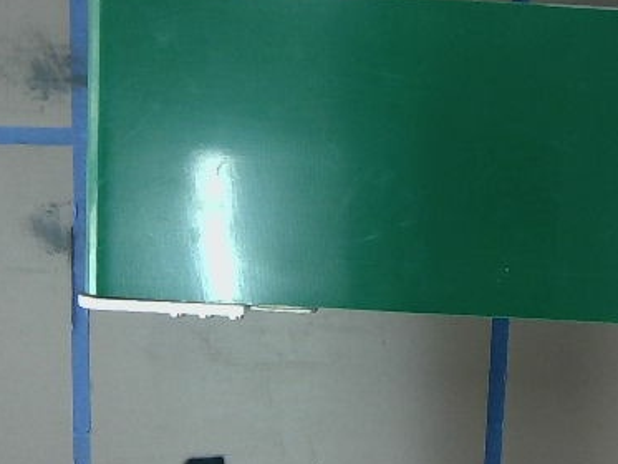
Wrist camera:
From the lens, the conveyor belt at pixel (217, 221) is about 37.1 cm away.
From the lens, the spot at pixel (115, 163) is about 37.2 cm away.
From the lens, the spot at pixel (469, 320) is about 43.7 cm away.
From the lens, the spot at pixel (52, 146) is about 44.8 cm away.
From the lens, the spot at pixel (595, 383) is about 43.4 cm away.
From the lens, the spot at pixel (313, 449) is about 46.0 cm away.
